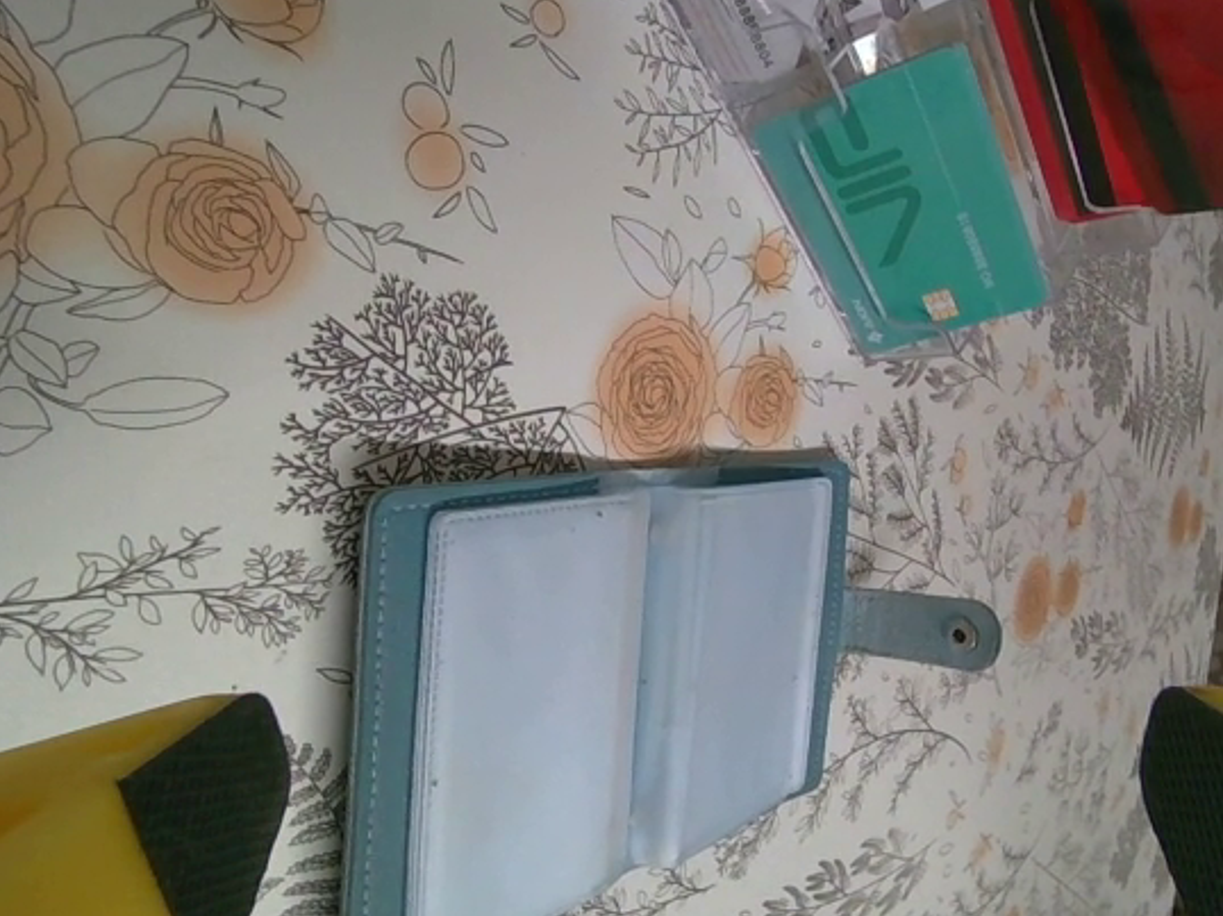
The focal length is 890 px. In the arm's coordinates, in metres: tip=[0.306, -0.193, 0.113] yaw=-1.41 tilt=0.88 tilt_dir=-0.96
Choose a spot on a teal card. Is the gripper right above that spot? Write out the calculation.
Teal card: pixel (896, 189)
Going straight down, the gripper lands at: (309, 563)
Gap right in the image ≈ 0.148 m
Gap up in the image ≈ 0.075 m
Image right, in the arm's axes = (cos(yaw), sin(yaw)) = (cos(-1.41), sin(-1.41)) = (0.160, -0.987)
Image up, in the arm's axes = (-sin(yaw), cos(yaw)) = (0.987, 0.160)
Move = gap right * image right + gap up * image up = 0.148 * (0.160, -0.987) + 0.075 * (0.987, 0.160) = (0.098, -0.134) m
Target = tip + move = (0.306, -0.193) + (0.098, -0.134) = (0.404, -0.327) m
Length of the move = sqrt(0.098^2 + (-0.134)^2) = 0.166 m
Lined up (within 0.02 m)? 0.166 >= 0.02, so no
